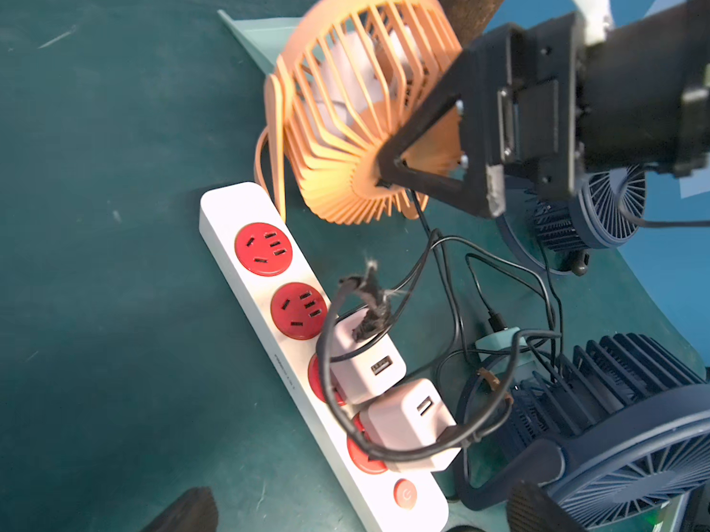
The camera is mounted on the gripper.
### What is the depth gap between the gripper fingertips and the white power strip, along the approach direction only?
5.4 cm

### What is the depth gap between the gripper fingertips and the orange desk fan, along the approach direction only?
13.9 cm

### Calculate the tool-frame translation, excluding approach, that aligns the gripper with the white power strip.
Right: 2.0 cm / down: 10.0 cm

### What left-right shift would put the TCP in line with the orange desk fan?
Right: 0.3 cm

